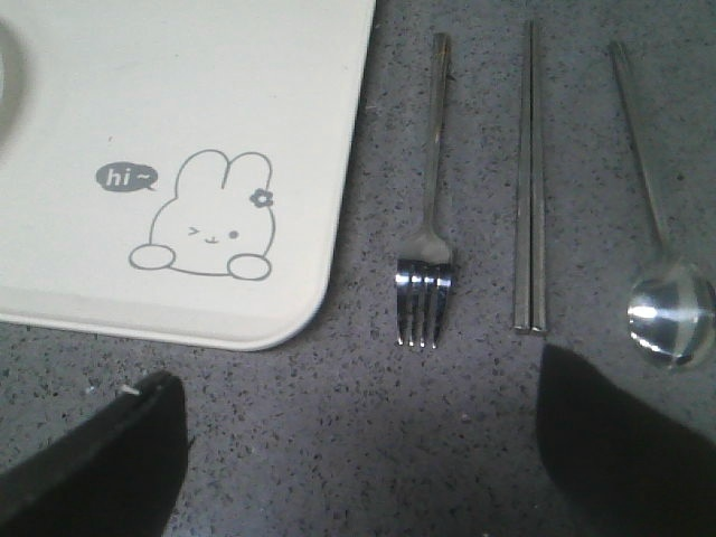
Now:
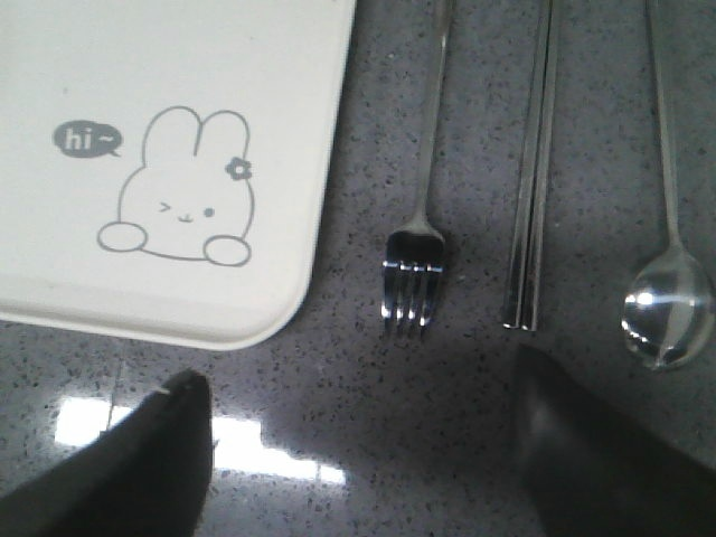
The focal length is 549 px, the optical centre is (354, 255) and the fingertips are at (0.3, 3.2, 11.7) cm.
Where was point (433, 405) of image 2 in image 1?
[451, 408]
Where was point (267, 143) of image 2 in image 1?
[288, 177]
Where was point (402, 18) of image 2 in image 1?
[404, 80]
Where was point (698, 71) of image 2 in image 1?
[667, 114]
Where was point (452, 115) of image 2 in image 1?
[452, 153]
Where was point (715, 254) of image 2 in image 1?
[708, 263]
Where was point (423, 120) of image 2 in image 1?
[426, 157]
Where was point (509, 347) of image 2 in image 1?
[522, 351]
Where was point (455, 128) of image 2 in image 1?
[456, 163]
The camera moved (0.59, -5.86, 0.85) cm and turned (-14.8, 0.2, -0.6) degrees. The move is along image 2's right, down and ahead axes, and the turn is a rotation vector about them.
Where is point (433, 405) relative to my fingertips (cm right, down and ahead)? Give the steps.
Same point in image 1: (451, 408)
Lens distortion: small
Corrected for the turn = (451, 408) rotated by (14.8, -0.2, 0.6) degrees = (445, 263)
Disparity in y = 263 - 405 = -142 px
Pixels from centre = 263 - 255 = 8 px
Depth = (focal length · move down - pixels from centre · move ahead) / disparity = (549 · (-5.86) - 8 · 0.85) / (-142) = (-3217.14 - 6.8) / (-142) = -3223.94 / (-142) = 22.7 cm
Right of the camera = (x - centre x) · depth / focal length = (433 - 354) · 22.7 / 549 = 3.3 cm
Down from the camera = (y - centre y) · depth / focal length = (405 - 255) · 22.7 / 549 = 6.2 cm
From the fingertips = (right, down, depth) - fingertips = (3.3, 6.2, 22.7) - (0.3, 3.2, 11.7) = (3.0, 3.0, 11.0) cm
Between the fingers? no
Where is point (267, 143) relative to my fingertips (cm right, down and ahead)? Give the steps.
Same point in image 1: (288, 177)
Lens distortion: small
Corrected for the turn = (288, 177) rotated by (14.8, -0.2, 0.6) degrees = (283, 22)
Disparity in y = 22 - 143 = -121 px
Pixels from centre = 22 - 255 = -233 px
Depth = (focal length · move down - pixels from centre · move ahead) / disparity = (549 · (-5.86) - (-233) · 0.85) / (-121) = (-3217.14 - (-198.05)) / (-121) = -3019.09 / (-121) = 25.0 cm
Right of the camera = (x - centre x) · depth / focal length = (267 - 354) · 25.0 / 549 = -4.0 cm
Down from the camera = (y - centre y) · depth / focal length = (143 - 255) · 25.0 / 549 = -5.1 cm
From the fingertips = (right, down, depth) - fingertips = (-4.0, -5.1, 25.0) - (0.3, 3.2, 11.7) = (-4.3, -8.3, 13.3) cm
Between the fingers? no
